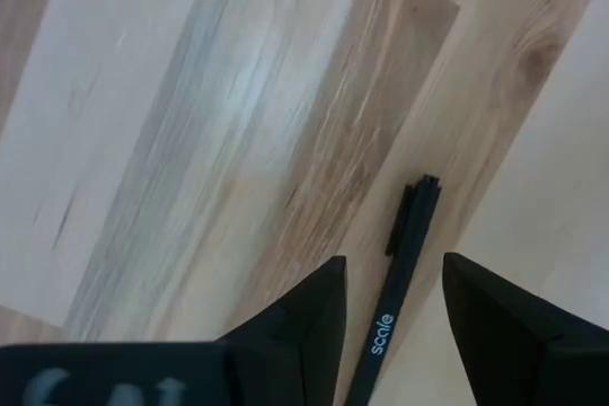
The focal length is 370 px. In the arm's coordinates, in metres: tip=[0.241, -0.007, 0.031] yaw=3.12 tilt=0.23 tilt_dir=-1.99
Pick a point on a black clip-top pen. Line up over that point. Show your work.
Black clip-top pen: at (417, 206)
Where the gripper would land: (374, 238)
Offset right in the picture ~ 0.017 m
Offset up in the picture ~ 0.014 m
Picture right, in the arm's axes = (cos(yaw), sin(yaw)) = (cos(3.12), sin(3.12)) = (-1.000, 0.022)
Picture up, in the arm's axes = (-sin(yaw), cos(yaw)) = (-0.022, -1.000)
Move = offset right * picture right + offset up * picture up = 0.017 * (-1.000, 0.022) + 0.014 * (-0.022, -1.000) = (-0.017, -0.014) m
New position = tip + move = (0.241, -0.007) + (-0.017, -0.014) = (0.224, -0.021) m
Distance to move = sqrt((-0.017)**2 + (-0.014)**2) = 0.022 m
Lined up before moving (within 0.02 m)? 0.022 >= 0.02, so no
